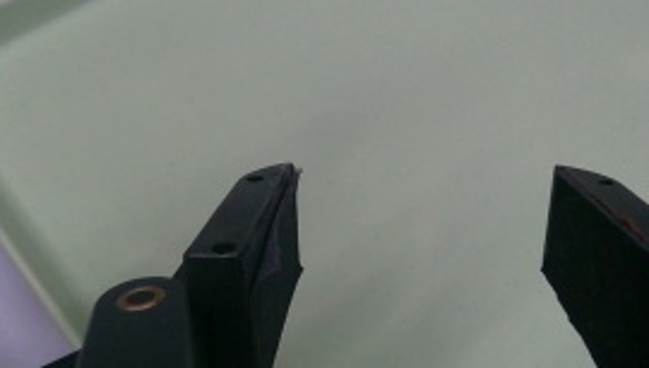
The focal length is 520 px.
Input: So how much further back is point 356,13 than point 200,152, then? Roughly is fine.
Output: Around 0.03 m
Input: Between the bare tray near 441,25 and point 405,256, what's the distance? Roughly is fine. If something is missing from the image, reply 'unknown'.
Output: Around 0.12 m
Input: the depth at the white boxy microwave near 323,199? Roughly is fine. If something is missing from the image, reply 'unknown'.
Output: unknown
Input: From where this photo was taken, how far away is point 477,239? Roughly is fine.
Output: Around 0.23 m
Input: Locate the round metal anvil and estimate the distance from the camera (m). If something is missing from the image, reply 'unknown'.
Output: unknown
